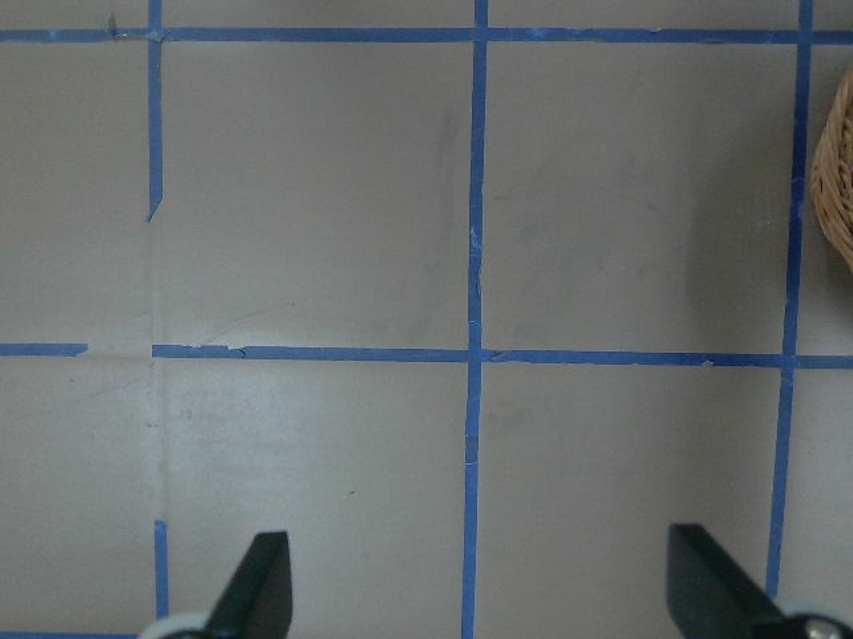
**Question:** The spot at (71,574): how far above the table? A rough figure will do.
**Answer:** about 0 mm

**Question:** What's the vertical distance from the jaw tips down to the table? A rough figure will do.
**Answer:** about 314 mm

